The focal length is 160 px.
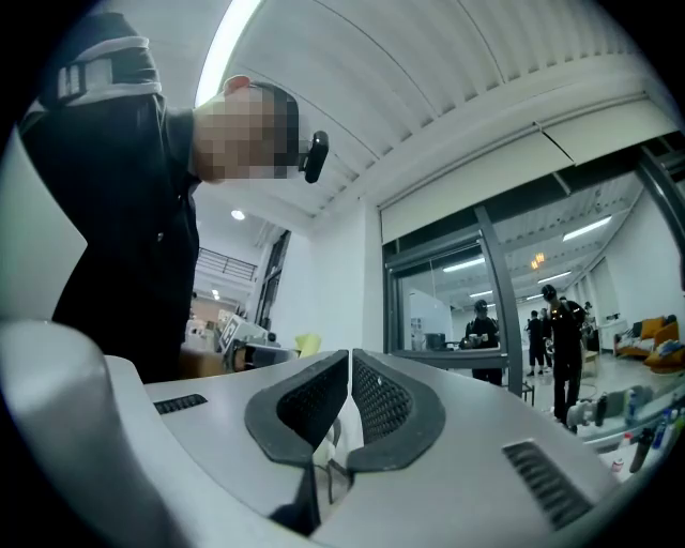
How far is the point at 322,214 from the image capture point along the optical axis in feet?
7.290

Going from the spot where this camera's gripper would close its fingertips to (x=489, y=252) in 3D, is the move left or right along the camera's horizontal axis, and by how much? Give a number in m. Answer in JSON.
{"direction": "right", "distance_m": 0.895}

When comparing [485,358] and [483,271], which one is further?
[483,271]

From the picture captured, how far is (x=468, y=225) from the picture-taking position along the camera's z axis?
1030 millimetres

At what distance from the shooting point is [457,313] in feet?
3.407

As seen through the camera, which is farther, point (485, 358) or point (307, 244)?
point (307, 244)

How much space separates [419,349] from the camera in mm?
1178

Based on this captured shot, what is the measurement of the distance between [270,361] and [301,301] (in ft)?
6.454

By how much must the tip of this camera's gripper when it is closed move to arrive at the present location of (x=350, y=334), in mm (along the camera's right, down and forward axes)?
(9, 425, 1108)

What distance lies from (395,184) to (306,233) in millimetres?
1493

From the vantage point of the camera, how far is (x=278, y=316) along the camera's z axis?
263.7 centimetres

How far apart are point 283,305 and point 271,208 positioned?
1.568 meters

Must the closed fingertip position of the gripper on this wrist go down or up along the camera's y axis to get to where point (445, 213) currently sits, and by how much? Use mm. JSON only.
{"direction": "up", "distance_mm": 516}

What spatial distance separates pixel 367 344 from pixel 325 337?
47.8 centimetres

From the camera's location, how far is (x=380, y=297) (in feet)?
4.485

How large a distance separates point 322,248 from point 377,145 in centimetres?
134.4

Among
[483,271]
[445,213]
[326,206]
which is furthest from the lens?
[326,206]

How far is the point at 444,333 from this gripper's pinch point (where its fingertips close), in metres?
1.257

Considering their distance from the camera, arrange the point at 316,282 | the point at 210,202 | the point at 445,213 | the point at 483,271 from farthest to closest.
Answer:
the point at 210,202
the point at 316,282
the point at 445,213
the point at 483,271

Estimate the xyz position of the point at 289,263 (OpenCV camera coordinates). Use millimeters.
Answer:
(-1167, -181, 2994)

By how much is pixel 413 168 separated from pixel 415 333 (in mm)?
1440

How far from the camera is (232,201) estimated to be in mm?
1769

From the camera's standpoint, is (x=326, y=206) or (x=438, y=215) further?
(x=326, y=206)

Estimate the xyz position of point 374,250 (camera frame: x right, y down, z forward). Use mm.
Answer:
(222, -207, 1487)

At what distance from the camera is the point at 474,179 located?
3.144ft

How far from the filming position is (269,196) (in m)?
2.092

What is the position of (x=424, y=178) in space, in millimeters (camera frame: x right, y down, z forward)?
(690, -887, 1307)
